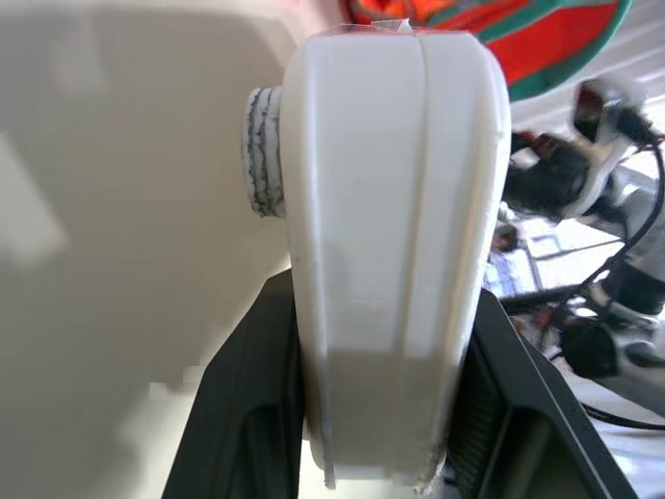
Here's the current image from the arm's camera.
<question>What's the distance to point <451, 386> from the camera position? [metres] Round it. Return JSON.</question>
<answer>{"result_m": 0.07}</answer>
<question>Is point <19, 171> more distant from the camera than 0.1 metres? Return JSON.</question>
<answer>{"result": false}</answer>
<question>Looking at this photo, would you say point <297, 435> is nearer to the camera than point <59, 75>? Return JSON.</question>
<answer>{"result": true}</answer>
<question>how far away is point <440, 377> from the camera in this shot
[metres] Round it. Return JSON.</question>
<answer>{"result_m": 0.06}</answer>
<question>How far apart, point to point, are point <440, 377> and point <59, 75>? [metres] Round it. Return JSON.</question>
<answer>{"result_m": 0.10}</answer>
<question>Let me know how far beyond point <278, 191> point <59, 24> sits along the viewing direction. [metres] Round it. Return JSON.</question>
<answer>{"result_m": 0.02}</answer>
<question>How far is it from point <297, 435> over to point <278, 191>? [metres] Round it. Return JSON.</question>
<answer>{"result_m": 0.04}</answer>
